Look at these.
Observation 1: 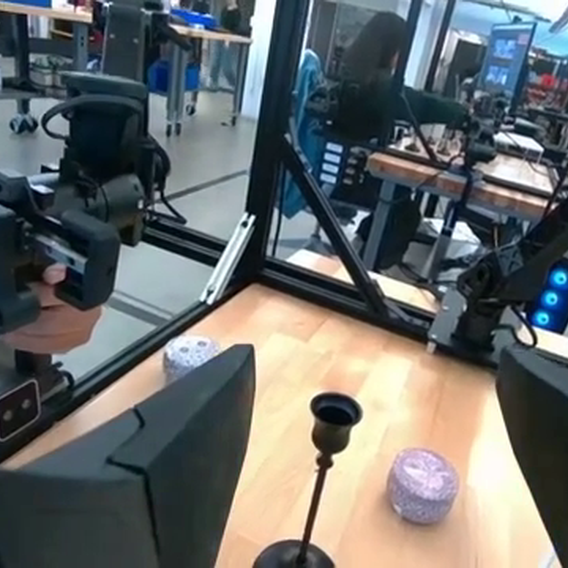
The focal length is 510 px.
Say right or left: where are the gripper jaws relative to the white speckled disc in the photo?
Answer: Left.
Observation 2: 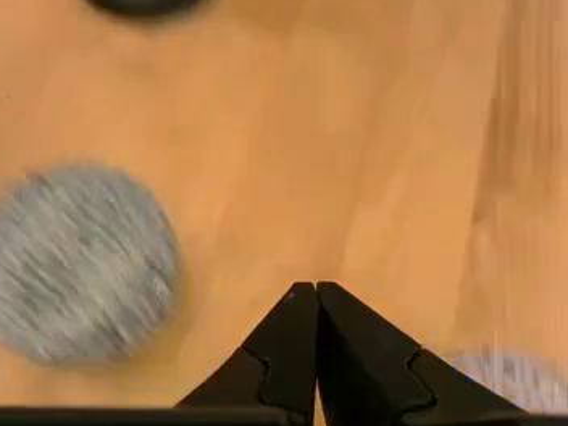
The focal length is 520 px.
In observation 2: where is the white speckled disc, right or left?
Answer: Left.
